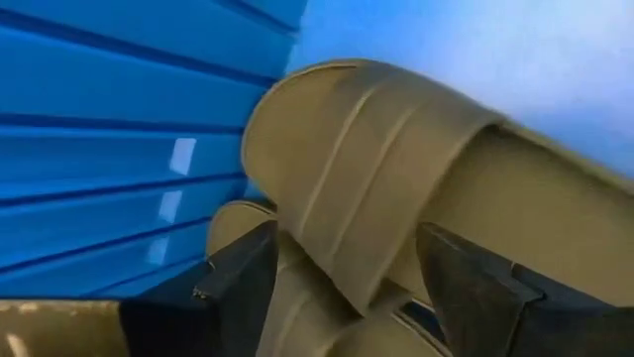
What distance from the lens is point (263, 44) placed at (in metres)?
0.169

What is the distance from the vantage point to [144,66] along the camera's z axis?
0.409 ft

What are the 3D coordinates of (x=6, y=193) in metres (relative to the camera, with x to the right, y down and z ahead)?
(-0.108, 0.004, 0.109)

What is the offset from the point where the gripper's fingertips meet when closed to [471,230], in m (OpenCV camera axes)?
(0.055, 0.002, 0.027)

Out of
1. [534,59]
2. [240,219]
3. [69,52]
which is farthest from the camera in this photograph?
[240,219]

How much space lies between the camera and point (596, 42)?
0.126 meters

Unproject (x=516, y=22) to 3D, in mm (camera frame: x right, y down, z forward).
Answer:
(86, -69, 138)

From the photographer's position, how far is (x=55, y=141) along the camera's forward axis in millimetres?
113

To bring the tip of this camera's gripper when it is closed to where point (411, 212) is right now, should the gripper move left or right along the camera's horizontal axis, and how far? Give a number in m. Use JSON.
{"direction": "right", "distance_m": 0.024}

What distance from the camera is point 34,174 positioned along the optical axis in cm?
11.3

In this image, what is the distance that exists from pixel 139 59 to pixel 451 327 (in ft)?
0.460

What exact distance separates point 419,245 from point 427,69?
0.094 meters

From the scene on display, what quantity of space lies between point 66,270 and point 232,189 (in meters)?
0.093

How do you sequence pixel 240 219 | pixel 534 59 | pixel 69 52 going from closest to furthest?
pixel 69 52
pixel 534 59
pixel 240 219

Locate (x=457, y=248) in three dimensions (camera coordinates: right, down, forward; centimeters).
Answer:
(3.5, 1.7, 8.2)

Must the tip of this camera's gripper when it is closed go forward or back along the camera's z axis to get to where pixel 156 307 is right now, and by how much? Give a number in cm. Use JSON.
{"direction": "back", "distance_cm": 6.9}

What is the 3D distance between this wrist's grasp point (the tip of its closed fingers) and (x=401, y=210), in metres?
0.026

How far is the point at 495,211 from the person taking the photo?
13.2cm

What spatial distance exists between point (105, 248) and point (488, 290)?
0.533 ft

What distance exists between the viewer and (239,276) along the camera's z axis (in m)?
0.068

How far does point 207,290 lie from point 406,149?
0.087 meters

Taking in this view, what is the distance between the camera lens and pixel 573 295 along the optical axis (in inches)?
2.37

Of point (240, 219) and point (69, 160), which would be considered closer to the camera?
point (69, 160)

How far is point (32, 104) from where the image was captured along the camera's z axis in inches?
4.03

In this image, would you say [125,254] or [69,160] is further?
[125,254]

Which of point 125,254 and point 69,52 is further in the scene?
point 125,254

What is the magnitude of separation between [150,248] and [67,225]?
0.048 meters
